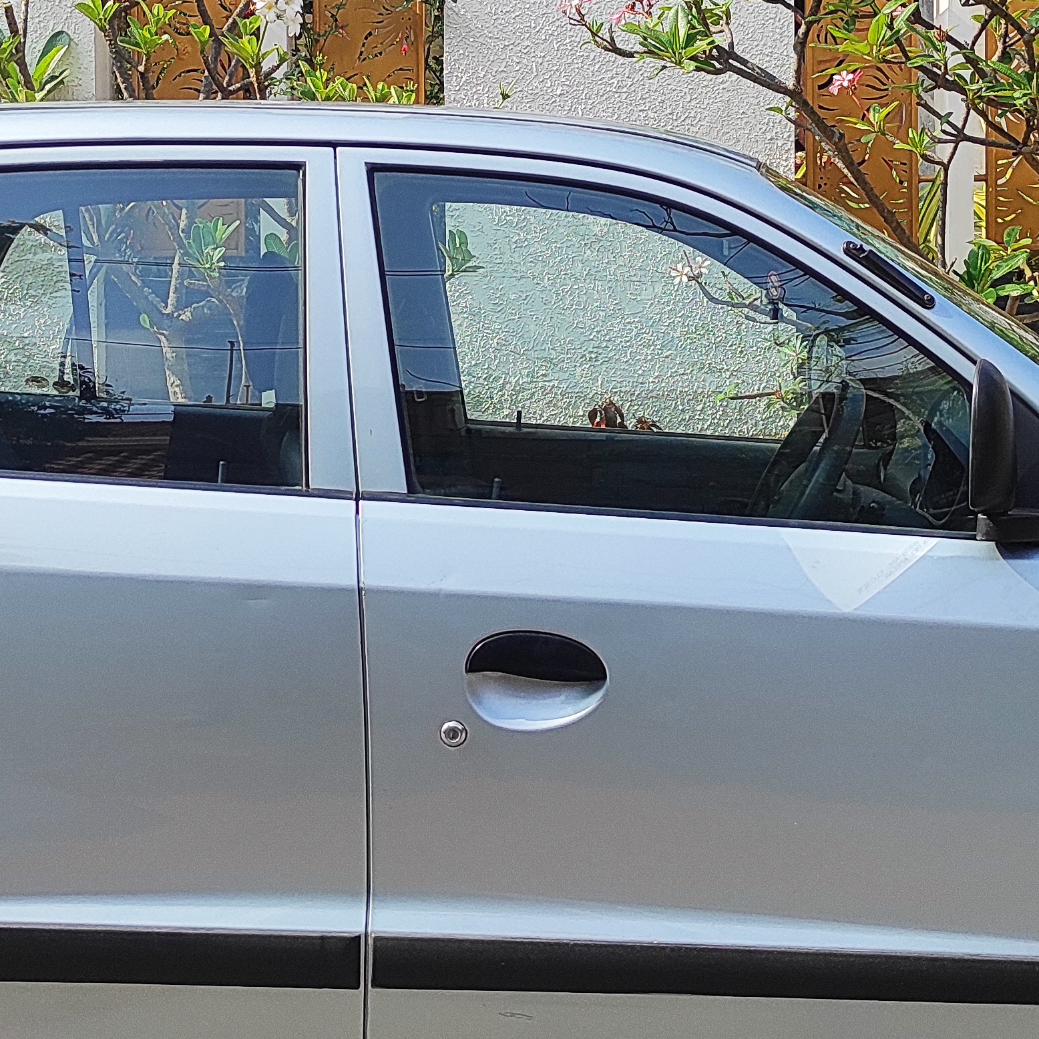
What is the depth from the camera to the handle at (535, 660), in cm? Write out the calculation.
Opposite edges: (468, 654), (605, 668)
True size parallel to the image plane: about 16.6 cm
Size in pixels = sqrt((605 - 468)^2 + (668 - 654)^2) = 138 px
Focal length: about 2240 px
Depth = focal length * true size / size in pixels = 2240 * 16.6 / 138 = 269.4 cm
